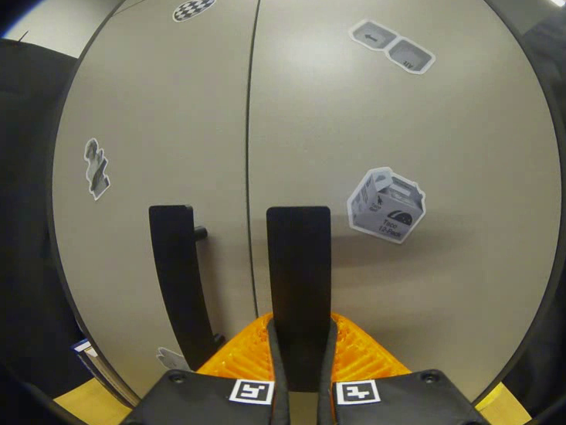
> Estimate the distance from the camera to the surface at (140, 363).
Close to 20.8 cm.
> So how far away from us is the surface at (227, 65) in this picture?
Depth: 15.4 cm.
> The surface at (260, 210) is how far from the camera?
I'd say 15.7 cm.
